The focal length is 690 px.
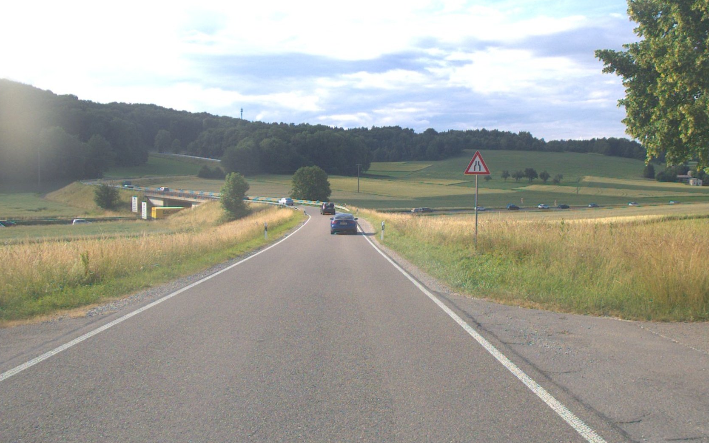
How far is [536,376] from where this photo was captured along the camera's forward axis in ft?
21.6

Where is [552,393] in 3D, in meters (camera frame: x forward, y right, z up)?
(5.96, 1.71, -1.42)

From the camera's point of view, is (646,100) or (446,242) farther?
(446,242)

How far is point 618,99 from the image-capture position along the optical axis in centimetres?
2059

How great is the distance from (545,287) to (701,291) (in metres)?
2.89

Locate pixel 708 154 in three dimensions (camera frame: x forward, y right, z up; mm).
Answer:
(18309, 9463, 1715)

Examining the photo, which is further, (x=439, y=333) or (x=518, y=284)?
(x=518, y=284)

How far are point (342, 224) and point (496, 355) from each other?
38.3 meters

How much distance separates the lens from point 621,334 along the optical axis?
9.09 m

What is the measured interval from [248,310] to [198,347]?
9.82 feet

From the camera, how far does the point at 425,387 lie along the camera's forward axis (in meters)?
6.08

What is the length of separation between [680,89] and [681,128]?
41.8 inches

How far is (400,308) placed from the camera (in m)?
11.3

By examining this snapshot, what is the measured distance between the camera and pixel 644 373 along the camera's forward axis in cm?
688

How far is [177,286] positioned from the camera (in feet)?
49.5

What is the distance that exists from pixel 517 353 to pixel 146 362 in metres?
3.98

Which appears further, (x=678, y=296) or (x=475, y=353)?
(x=678, y=296)

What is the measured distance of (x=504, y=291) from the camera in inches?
521

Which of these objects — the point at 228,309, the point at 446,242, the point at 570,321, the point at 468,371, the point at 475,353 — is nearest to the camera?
the point at 468,371

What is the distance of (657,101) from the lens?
19.4 metres

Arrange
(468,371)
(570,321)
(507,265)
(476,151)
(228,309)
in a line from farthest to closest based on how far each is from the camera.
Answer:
(476,151) > (507,265) > (228,309) > (570,321) > (468,371)

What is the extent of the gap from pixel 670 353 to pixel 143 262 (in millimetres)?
15033

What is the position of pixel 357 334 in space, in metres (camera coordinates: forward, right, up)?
(8.83, 0.04, -1.38)
